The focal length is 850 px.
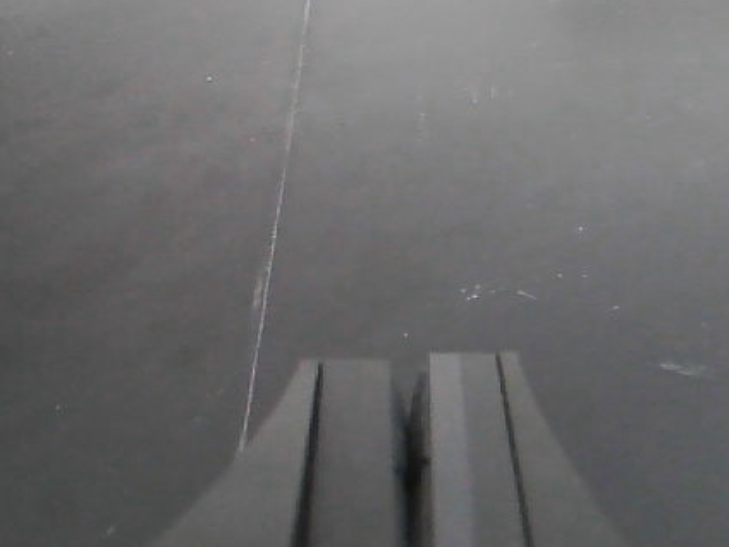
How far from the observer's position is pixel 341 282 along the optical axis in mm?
348

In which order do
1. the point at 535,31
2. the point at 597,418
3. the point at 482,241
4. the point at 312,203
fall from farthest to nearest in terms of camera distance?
the point at 535,31 > the point at 312,203 > the point at 482,241 > the point at 597,418

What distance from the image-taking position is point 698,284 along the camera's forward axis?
0.330m

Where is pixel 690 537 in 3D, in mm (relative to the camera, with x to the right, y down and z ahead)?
(95, 77, 253)

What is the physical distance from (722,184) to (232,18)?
0.329 metres

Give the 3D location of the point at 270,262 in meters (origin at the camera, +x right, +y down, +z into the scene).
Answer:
(-0.039, -0.005, 0.361)

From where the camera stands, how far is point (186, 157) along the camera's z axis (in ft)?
1.400

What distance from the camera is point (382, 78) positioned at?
475mm

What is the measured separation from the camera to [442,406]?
101 mm

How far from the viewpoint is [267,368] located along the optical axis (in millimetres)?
316

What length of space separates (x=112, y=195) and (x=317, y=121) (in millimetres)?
110

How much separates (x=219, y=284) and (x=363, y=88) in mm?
168

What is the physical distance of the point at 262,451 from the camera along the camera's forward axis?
0.095 metres

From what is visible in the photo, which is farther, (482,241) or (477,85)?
(477,85)

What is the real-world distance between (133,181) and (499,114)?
0.187 meters

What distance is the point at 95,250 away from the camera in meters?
0.376

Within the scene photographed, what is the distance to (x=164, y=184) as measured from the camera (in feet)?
1.343

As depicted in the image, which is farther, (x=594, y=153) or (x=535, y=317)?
(x=594, y=153)

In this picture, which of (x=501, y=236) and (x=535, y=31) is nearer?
(x=501, y=236)

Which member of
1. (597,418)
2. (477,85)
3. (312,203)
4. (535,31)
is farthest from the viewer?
(535,31)

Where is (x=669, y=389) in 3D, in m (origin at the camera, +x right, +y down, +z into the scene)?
(0.105, 0.040, 0.293)

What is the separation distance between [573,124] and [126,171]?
224 millimetres

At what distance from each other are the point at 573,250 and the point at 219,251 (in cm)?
15.0
